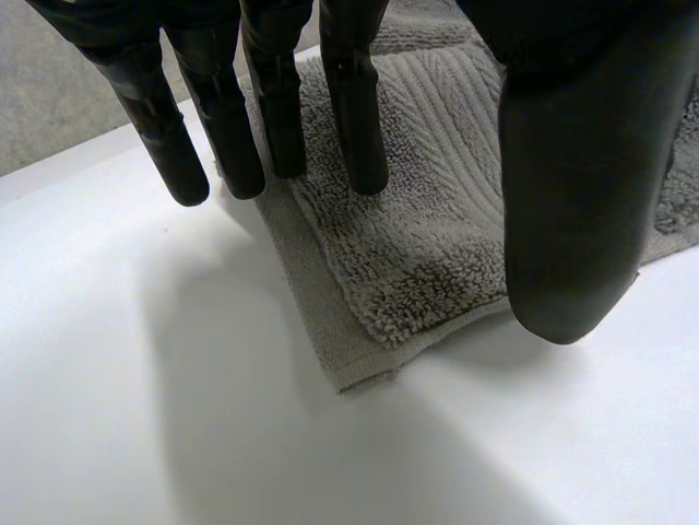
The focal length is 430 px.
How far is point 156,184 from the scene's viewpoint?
397mm

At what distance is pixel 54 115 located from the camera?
492 mm

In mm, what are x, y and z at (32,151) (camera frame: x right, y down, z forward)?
(-370, -133, 493)

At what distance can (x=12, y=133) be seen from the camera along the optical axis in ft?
1.571

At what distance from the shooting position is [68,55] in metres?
0.478

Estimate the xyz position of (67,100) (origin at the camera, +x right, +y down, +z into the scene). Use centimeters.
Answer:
(-32.9, -19.3, 49.3)

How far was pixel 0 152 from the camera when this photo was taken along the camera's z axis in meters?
0.480

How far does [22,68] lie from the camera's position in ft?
1.516

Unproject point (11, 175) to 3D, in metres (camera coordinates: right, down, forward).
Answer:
(-0.384, -0.103, 0.481)

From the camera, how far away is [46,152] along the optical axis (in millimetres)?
500

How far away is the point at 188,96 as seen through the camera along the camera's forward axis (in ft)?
1.815

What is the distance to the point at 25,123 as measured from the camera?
0.481 metres
